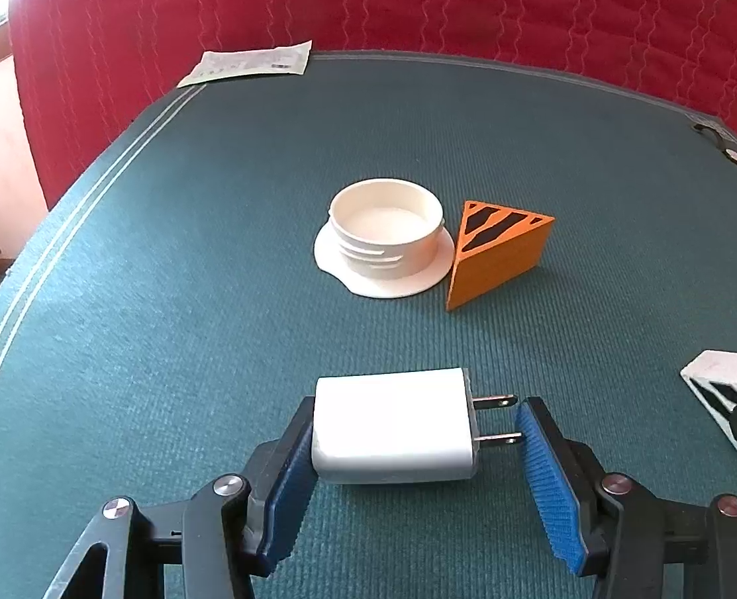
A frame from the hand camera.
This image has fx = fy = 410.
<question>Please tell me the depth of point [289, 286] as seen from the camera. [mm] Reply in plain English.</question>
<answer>176 mm from the camera.</answer>
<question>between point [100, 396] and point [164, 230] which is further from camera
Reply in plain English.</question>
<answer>Point [164, 230] lies farther out.</answer>
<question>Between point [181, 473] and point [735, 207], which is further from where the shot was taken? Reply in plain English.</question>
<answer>It would be point [735, 207].</answer>
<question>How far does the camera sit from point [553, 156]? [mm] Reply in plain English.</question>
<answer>About 264 mm from the camera.</answer>
